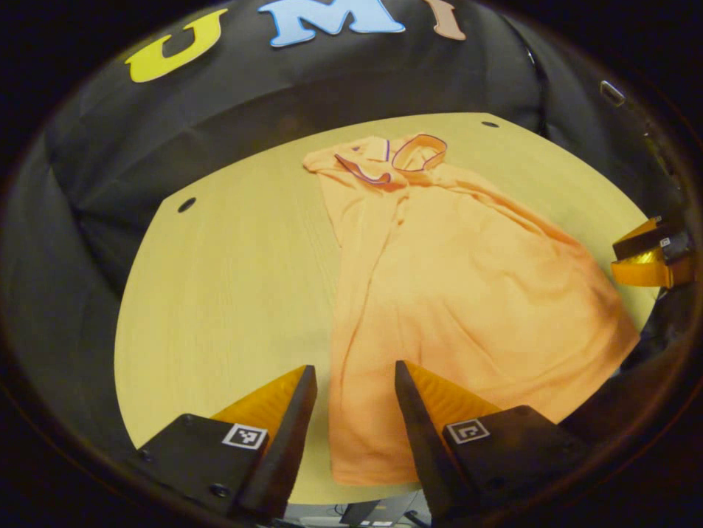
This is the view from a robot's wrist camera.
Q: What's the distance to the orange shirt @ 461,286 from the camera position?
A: Along the camera's viewing axis, the orange shirt @ 461,286 is 210 mm out.
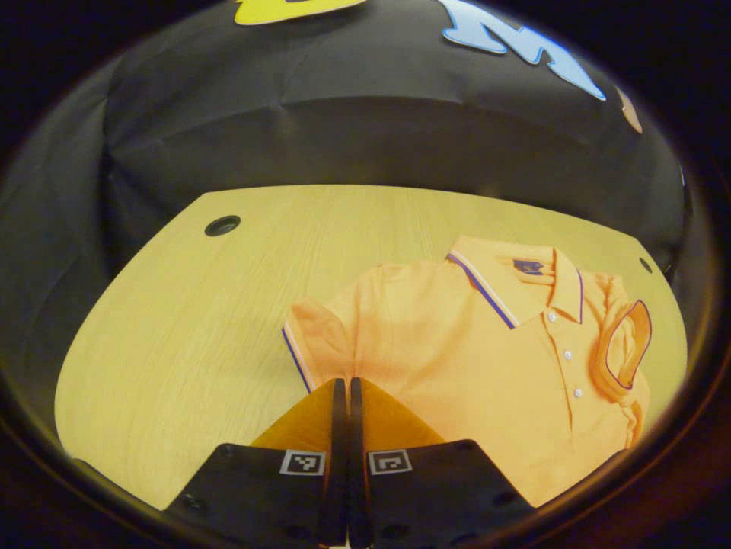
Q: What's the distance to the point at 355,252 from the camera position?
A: Along the camera's viewing axis, the point at 355,252 is 269 mm out.
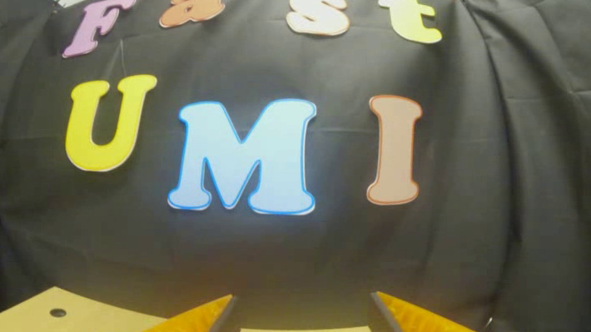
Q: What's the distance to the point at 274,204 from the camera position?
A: Along the camera's viewing axis, the point at 274,204 is 623 mm out.
